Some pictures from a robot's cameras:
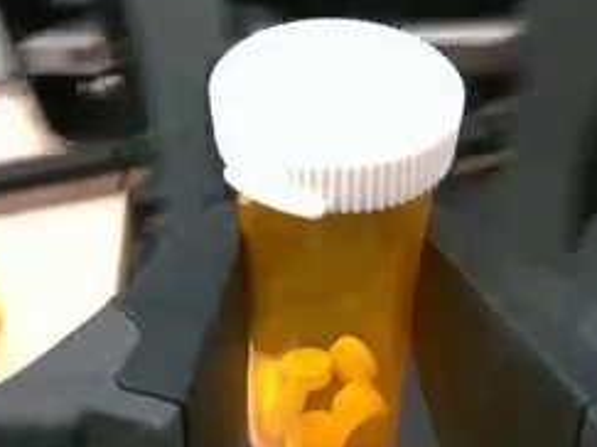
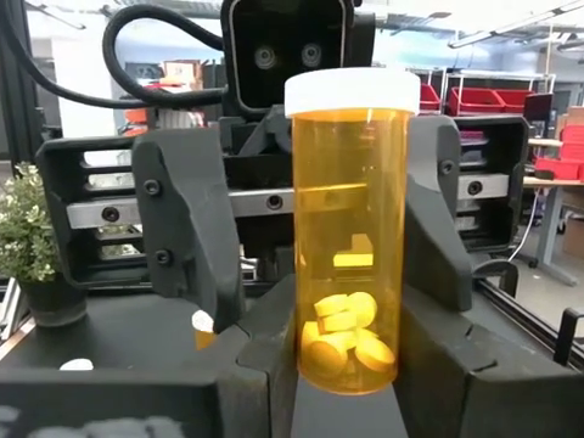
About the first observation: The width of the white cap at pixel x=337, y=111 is 2.5 cm.
